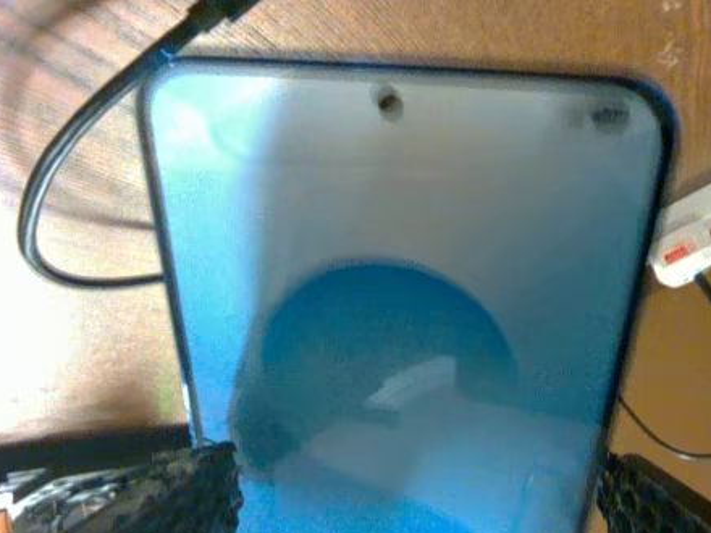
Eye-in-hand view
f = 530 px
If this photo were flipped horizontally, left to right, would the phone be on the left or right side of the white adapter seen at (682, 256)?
right

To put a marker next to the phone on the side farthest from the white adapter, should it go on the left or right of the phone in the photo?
left

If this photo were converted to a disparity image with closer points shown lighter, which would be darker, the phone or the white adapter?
the white adapter

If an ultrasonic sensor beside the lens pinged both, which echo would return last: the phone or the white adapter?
the white adapter

